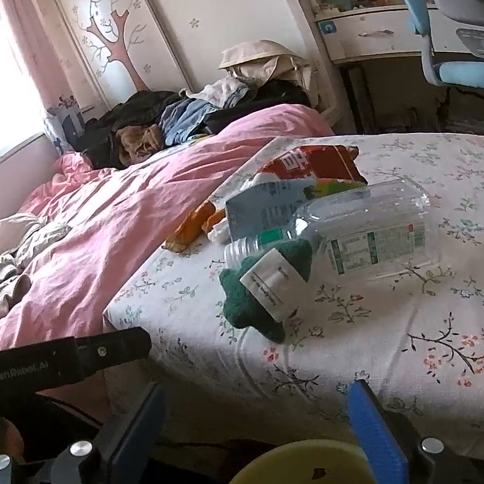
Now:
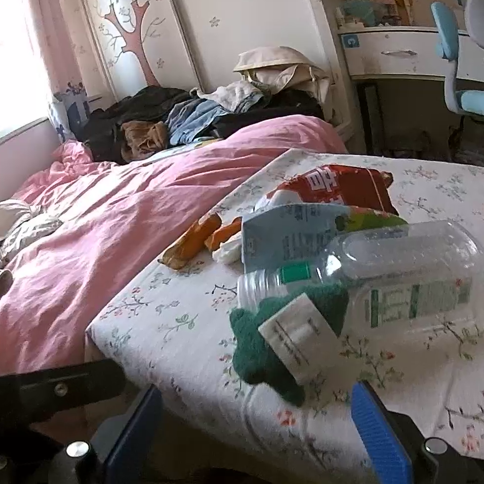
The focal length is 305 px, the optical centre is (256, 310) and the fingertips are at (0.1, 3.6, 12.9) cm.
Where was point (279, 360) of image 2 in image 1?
[258, 303]
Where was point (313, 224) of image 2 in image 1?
[285, 196]
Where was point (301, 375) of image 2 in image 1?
[277, 313]
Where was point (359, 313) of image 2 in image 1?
[325, 262]
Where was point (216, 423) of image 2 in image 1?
[218, 374]
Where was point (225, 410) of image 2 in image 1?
[223, 358]
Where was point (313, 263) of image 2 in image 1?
[285, 227]
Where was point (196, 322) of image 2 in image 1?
[197, 291]
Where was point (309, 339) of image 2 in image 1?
[280, 283]
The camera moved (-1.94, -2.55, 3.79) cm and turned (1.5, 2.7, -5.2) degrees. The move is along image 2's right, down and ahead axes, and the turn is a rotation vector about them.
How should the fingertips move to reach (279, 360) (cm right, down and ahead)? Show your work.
Same point in image 1: (258, 303)
Lens distortion: small
Corrected for the turn = (258, 303) rotated by (-1.5, -2.7, 5.2) degrees = (244, 311)
Parallax in y = 311 - 360 = -49 px
Pixels from centre = 311 - 310 = 1 px
Depth = (focal length * move down - pixels from centre * move ahead) / parallax = (305 * (-2.55) - 1 * 3.79) / (-49) = (-777.75 - 3.79) / (-49) = -781.54 / (-49) = 15.9 cm
Right of the camera = (x - centre x) * depth / focal length = (279 - 256) * 15.9 / 305 = 1.2 cm
Down from the camera = (y - centre y) * depth / focal length = (360 - 310) * 15.9 / 305 = 2.6 cm
Offset = (right, down, depth) - fingertips = (1.2, 2.6, 15.9) - (0.1, 3.6, 12.9) = (1.1, -1.0, 3.0) cm
Between the fingers? no
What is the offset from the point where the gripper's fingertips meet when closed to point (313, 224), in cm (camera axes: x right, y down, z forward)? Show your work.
Same point in image 1: (285, 196)
Lens distortion: small
Corrected for the turn = (285, 196) rotated by (-1.5, -2.7, 5.2) degrees = (280, 208)
Parallax in x = 280 - 313 = -33 px
Pixels from centre = 280 - 256 = 24 px
Depth = (focal length * move right - pixels from centre * move ahead) / parallax = (305 * (-1.94) - 24 * 3.79) / (-33) = (-591.7 - 90.96) / (-33) = -682.66 / (-33) = 20.7 cm
Right of the camera ≈ 4.0 cm
Down from the camera ≈ -6.1 cm
Offset = (right, down, depth) - fingertips = (4.0, -6.1, 20.7) - (0.1, 3.6, 12.9) = (3.9, -9.7, 7.8) cm
Between the fingers? no
